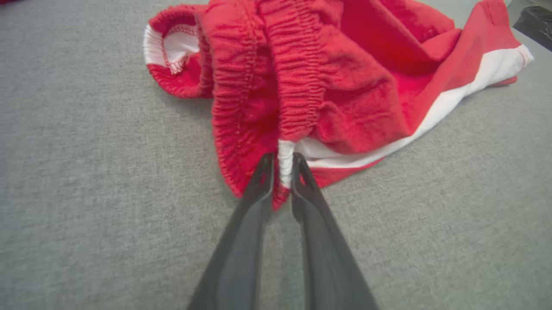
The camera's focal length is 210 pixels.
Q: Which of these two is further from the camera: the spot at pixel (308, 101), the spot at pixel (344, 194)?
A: The spot at pixel (344, 194).
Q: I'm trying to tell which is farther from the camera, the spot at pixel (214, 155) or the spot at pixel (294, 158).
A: The spot at pixel (214, 155).
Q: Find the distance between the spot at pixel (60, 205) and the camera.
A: 8.9 centimeters.
